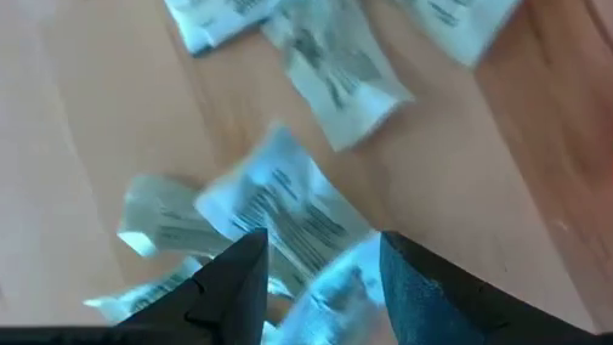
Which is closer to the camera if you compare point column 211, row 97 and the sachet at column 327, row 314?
sachet at column 327, row 314
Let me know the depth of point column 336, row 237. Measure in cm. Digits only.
11.8
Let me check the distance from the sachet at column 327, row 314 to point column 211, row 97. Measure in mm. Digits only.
80
